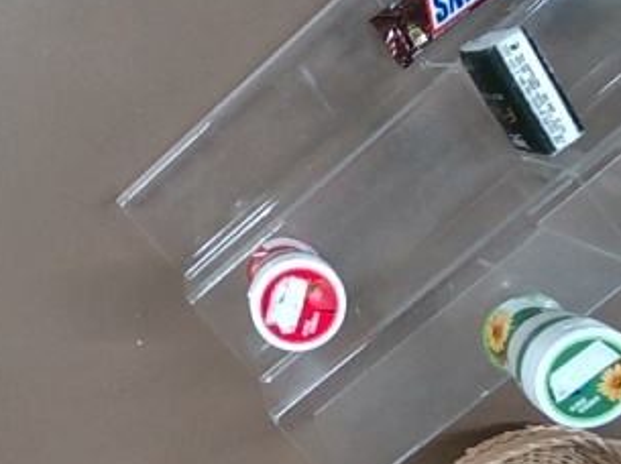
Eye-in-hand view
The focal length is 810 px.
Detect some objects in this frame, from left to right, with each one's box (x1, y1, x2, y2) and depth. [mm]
white red round container: [246, 238, 348, 352], 411 mm
small black box: [460, 26, 584, 155], 420 mm

